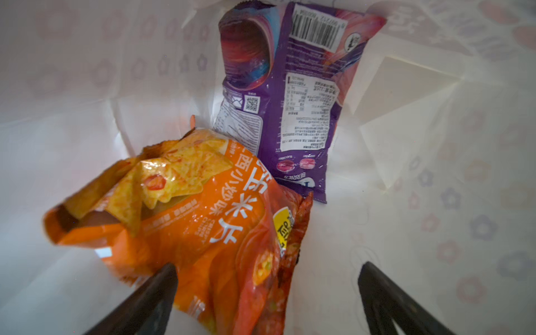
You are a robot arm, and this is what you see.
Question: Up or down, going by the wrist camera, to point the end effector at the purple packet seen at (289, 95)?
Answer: Aiming the end effector at the purple packet seen at (289, 95) requires, in the camera image, a move up.

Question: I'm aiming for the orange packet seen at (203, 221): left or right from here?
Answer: For alignment with the orange packet seen at (203, 221), the direction of travel is left.

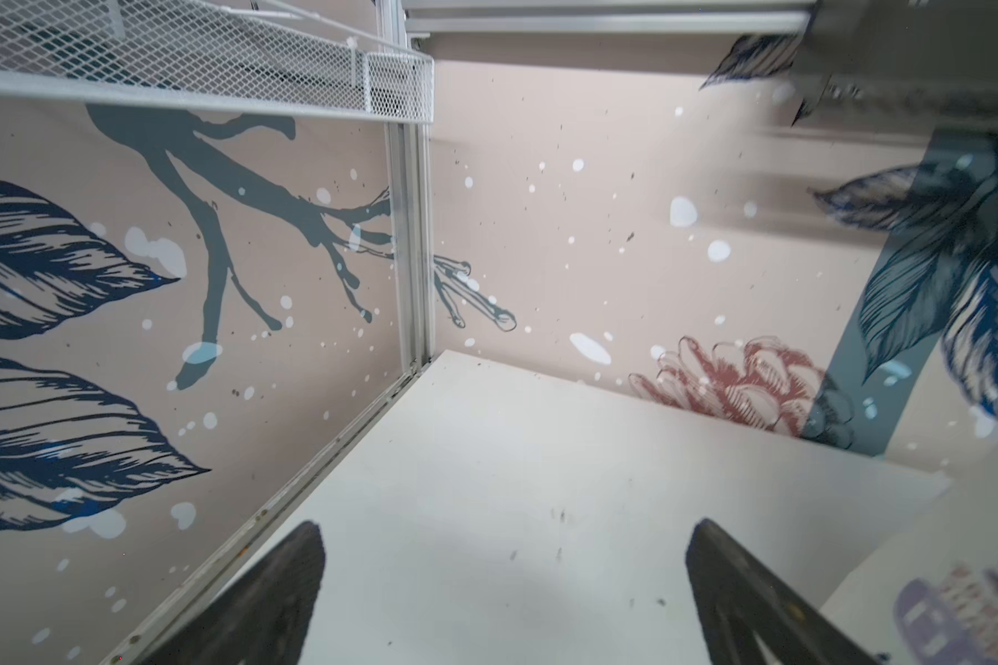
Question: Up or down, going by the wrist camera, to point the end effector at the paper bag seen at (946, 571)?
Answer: Aiming the end effector at the paper bag seen at (946, 571) requires, in the camera image, a move down.

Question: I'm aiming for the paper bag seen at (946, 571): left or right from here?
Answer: For alignment with the paper bag seen at (946, 571), the direction of travel is right.

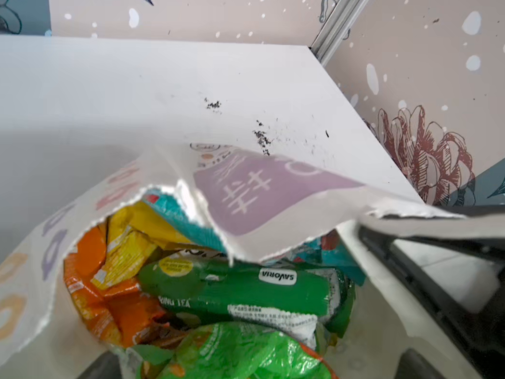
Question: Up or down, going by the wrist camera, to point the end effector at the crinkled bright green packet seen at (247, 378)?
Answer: Aiming the end effector at the crinkled bright green packet seen at (247, 378) requires, in the camera image, a move down.

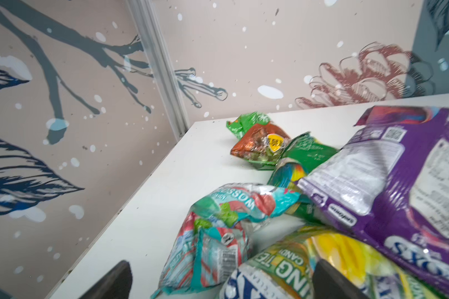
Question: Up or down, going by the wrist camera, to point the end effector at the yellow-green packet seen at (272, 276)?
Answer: Aiming the end effector at the yellow-green packet seen at (272, 276) requires, in the camera image, a move down.

